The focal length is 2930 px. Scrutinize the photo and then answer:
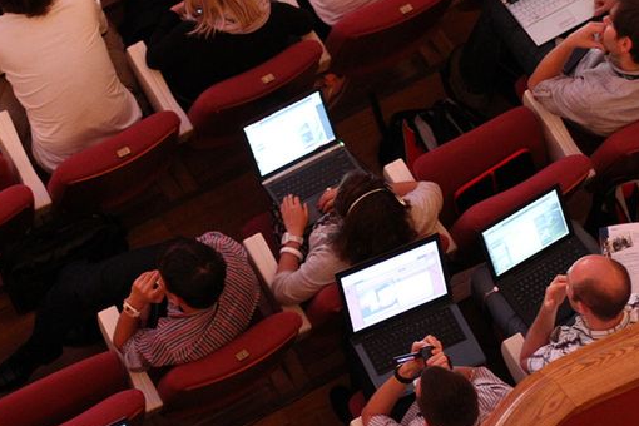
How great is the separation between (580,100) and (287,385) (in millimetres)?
1352

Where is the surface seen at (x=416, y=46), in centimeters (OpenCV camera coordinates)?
(33, -56, 994)

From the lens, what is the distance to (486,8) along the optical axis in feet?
31.8

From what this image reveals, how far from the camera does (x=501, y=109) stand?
10275 mm

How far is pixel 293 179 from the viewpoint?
9008 millimetres

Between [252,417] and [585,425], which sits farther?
[252,417]

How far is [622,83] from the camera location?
8.77 meters

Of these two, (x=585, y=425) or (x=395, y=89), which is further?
(x=395, y=89)

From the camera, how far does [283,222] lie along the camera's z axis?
887cm

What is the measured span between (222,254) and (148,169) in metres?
0.79

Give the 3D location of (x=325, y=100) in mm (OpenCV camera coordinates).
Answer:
(19, -375, 9811)

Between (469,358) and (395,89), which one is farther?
(395,89)

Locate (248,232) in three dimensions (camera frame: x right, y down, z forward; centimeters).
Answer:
(-23, 6, 934)

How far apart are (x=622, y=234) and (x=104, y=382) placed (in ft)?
5.34

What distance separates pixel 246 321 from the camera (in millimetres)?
8378

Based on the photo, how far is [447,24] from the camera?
10.5 meters

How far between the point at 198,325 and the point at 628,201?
1646mm

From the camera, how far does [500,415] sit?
293 inches

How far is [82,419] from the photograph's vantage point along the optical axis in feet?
26.5

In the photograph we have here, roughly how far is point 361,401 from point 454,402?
1323mm

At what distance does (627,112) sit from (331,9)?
4.44 feet
